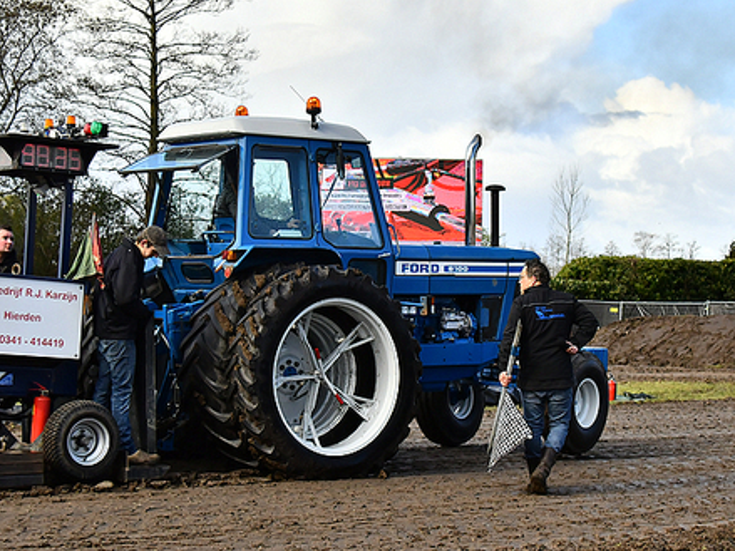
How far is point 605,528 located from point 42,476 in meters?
3.66

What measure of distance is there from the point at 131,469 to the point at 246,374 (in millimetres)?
1053

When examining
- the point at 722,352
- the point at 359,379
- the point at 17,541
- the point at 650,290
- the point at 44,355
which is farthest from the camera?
the point at 650,290

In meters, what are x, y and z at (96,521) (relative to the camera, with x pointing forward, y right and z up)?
(6.40, -1.56, -1.42)

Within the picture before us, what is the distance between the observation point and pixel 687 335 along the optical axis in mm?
27978

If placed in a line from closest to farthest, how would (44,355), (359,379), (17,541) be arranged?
1. (17,541)
2. (44,355)
3. (359,379)

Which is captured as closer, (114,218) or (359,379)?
(359,379)

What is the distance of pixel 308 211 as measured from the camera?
853 cm

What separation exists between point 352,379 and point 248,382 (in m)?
1.28

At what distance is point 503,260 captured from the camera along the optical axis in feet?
34.0

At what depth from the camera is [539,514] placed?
708 cm

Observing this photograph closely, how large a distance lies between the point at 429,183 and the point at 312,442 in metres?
17.1

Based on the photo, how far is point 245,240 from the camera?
812 centimetres

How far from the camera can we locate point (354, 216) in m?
8.85

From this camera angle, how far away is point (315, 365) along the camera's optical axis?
8.42 m

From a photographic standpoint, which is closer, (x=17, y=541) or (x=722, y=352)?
(x=17, y=541)

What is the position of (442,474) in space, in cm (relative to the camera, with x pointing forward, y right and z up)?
(879, 61, -161)

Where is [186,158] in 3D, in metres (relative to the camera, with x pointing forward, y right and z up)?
(8.47, -1.38, 0.90)

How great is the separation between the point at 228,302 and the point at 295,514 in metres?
1.80

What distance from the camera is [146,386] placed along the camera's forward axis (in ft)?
25.8

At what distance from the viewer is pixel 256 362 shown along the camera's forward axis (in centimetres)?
765

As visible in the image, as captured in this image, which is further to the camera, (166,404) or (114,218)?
(114,218)

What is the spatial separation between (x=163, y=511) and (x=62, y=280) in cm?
179
